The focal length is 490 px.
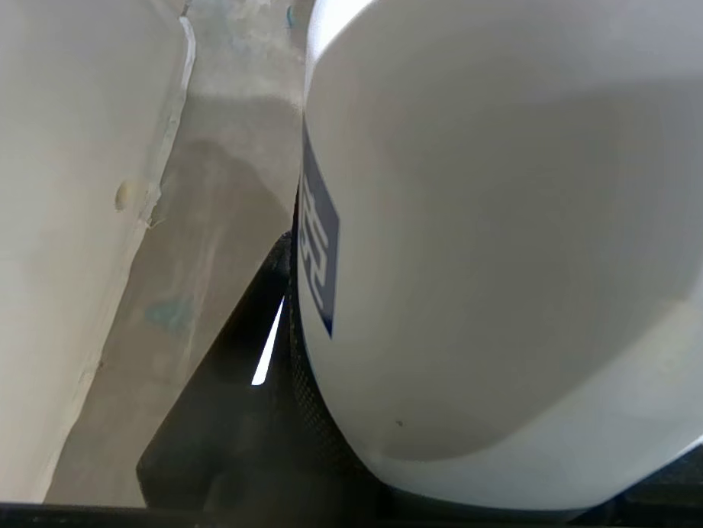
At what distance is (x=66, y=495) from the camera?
10.85 inches

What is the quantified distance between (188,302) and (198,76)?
0.510 feet

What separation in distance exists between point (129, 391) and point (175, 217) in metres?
0.110

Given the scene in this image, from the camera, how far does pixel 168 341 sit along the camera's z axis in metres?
0.302

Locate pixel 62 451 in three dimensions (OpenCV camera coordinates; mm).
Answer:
(-164, 106, 279)

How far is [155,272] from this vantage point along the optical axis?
1.013 ft

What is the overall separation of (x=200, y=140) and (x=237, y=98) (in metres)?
0.040

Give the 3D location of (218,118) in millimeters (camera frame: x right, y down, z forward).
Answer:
(-90, -99, 335)

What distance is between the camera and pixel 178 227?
316 millimetres

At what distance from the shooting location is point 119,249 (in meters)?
0.301

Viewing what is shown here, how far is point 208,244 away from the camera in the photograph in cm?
31.7

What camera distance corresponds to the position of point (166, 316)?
30.5cm

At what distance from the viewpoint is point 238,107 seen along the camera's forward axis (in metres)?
0.338

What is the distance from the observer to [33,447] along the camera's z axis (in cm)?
26.7

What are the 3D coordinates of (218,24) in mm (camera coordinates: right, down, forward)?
(-94, -170, 351)
